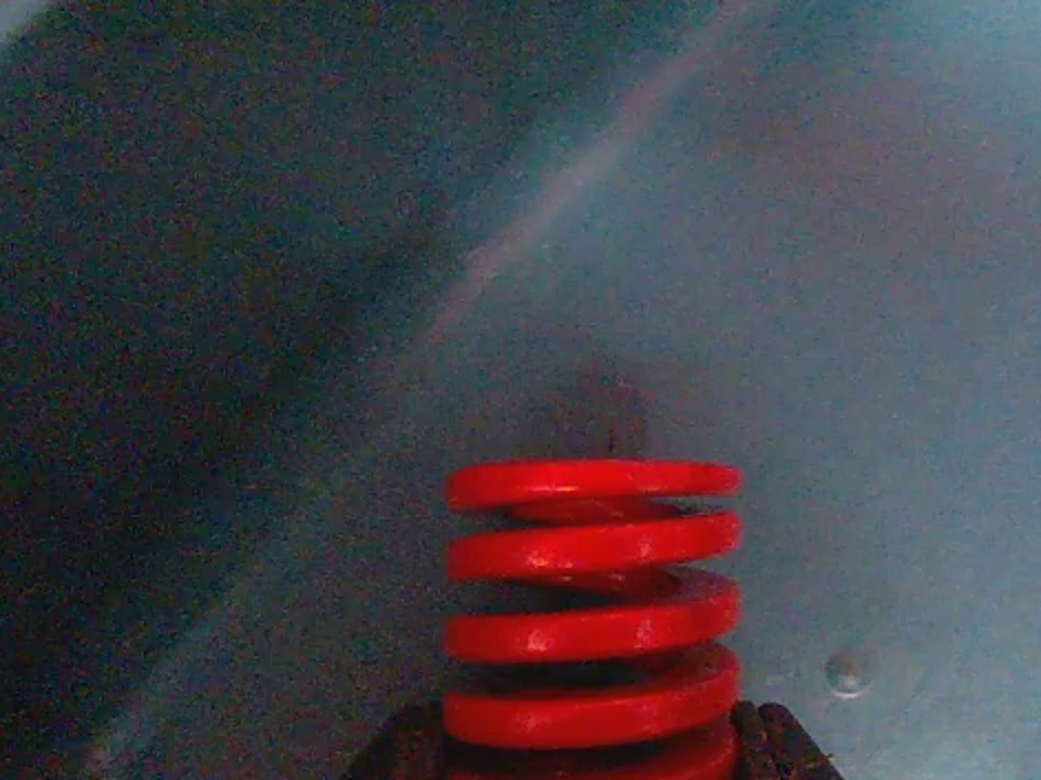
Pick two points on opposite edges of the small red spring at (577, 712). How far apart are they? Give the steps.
Actual size ≈ 2.6 cm
Opposite edges: (445, 712), (728, 712)
Size in the image = 728 − 445 = 283 px
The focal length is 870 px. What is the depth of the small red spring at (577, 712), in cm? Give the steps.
Distance = focal length × actual size ÷ size in the image = 870 × 2.6 ÷ 283 = 8.0 cm
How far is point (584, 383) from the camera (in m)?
0.107
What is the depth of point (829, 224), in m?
0.110
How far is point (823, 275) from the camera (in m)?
0.110
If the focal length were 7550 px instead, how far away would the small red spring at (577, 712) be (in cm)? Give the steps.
Distance = focal length × actual size ÷ size in the image = 7550 × 2.6 ÷ 283 = 69.4 cm
